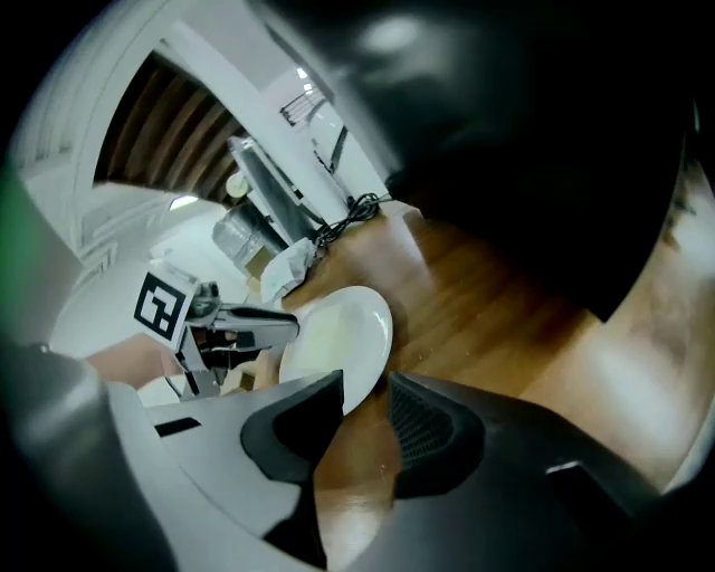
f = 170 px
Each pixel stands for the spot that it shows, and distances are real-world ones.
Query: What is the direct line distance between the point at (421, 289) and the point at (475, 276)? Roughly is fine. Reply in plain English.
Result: Around 5 centimeters, point to point.
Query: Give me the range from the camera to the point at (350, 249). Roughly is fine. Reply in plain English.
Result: Depth: 32 centimeters.
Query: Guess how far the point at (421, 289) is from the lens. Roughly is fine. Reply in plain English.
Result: It's 16 centimeters away.
